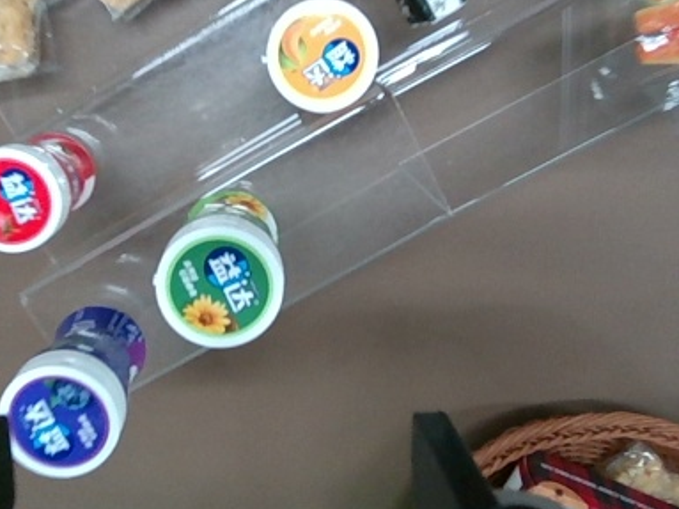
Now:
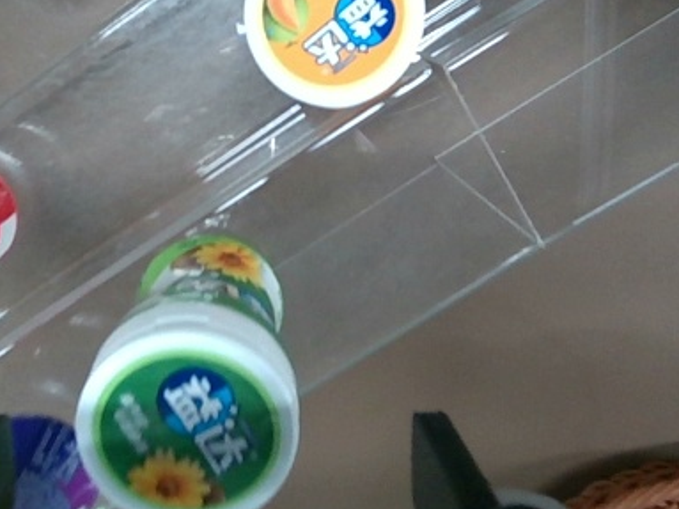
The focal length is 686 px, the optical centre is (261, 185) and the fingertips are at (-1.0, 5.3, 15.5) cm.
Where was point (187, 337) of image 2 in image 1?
[225, 229]
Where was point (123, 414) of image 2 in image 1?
[184, 272]
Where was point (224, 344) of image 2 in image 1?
[245, 235]
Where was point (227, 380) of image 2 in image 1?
[245, 256]
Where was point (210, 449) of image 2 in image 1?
[231, 297]
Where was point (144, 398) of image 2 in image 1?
[197, 263]
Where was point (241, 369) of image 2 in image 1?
[254, 250]
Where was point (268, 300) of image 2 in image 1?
[269, 229]
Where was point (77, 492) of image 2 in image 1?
[133, 354]
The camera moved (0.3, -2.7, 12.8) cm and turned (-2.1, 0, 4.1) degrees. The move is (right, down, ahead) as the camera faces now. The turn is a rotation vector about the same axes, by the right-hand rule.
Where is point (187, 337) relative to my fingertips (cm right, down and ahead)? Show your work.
In image 1: (225, 229)
Lens distortion: small
Corrected for the turn = (225, 229) rotated by (2.1, 0, -4.1) degrees = (227, 206)
Shift in y = 206 - 337 = -131 px
Pixels from centre = 206 - 185 = 21 px
Depth = (focal length * move down - pixels from centre * move ahead) / shift = (686 * (-2.7) - 21 * 12.8) / (-131) = (-1852.2 - 268.8) / (-131) = -2121 / (-131) = 16.2 cm
Right of the camera = (x - centre x) * depth / focal length = (187 - 261) * 16.2 / 686 = -1.7 cm
Down from the camera = (y - centre y) * depth / focal length = (337 - 185) * 16.2 / 686 = 3.6 cm
From the fingertips = (right, down, depth) - fingertips = (-1.7, 3.6, 16.2) - (-1.0, 5.3, 15.5) = (-0.7, -1.7, 0.7) cm
Would the fingertips close on that exact spot? maybe
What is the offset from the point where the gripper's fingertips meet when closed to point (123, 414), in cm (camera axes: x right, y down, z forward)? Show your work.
In image 1: (184, 272)
Lens distortion: small
Corrected for the turn = (184, 272) rotated by (2.1, 0, -4.1) degrees = (190, 252)
Shift in y = 252 - 414 = -162 px
Pixels from centre = 252 - 185 = 67 px
Depth = (focal length * move down - pixels from centre * move ahead) / shift = (686 * (-2.7) - 67 * 12.8) / (-162) = (-1852.2 - 857.6) / (-162) = -2709.8 / (-162) = 16.7 cm
Right of the camera = (x - centre x) * depth / focal length = (123 - 261) * 16.7 / 686 = -3.4 cm
Down from the camera = (y - centre y) * depth / focal length = (414 - 185) * 16.7 / 686 = 5.6 cm
From the fingertips = (right, down, depth) - fingertips = (-3.4, 5.6, 16.7) - (-1.0, 5.3, 15.5) = (-2.4, 0.3, 1.2) cm
Would the fingertips close on that exact spot? maybe
